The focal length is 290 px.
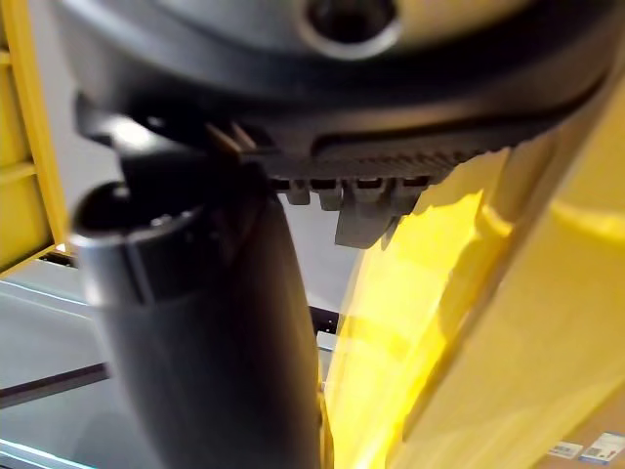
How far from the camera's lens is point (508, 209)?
0.218 feet

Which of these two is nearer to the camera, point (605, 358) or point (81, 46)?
point (81, 46)

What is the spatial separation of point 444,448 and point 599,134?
0.093 metres

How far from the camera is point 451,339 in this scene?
76mm

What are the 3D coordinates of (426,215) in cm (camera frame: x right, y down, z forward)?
(3.7, -0.8, 10.1)

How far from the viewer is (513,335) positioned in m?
0.075

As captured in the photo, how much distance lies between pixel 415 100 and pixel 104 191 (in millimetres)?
50

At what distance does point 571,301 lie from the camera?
0.069 meters

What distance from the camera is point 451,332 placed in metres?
0.076

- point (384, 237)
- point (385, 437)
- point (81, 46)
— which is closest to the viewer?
point (81, 46)

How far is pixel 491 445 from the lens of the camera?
9.1cm

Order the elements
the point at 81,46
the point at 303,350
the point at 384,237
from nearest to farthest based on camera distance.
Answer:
the point at 81,46 → the point at 303,350 → the point at 384,237

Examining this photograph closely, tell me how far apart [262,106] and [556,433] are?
116 millimetres

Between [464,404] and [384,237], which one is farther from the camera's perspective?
[384,237]

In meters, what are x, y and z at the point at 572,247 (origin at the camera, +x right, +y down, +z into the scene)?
(0.054, 0.002, 0.063)

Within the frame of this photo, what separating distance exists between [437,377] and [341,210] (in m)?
0.060

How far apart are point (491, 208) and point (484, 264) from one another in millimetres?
13

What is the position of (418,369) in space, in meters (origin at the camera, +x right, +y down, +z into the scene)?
(0.028, 0.037, 0.085)

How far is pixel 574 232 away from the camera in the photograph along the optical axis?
6.1 cm

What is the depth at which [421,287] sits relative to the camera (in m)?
0.098

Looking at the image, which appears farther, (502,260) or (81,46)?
(502,260)

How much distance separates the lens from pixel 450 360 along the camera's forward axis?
0.258ft
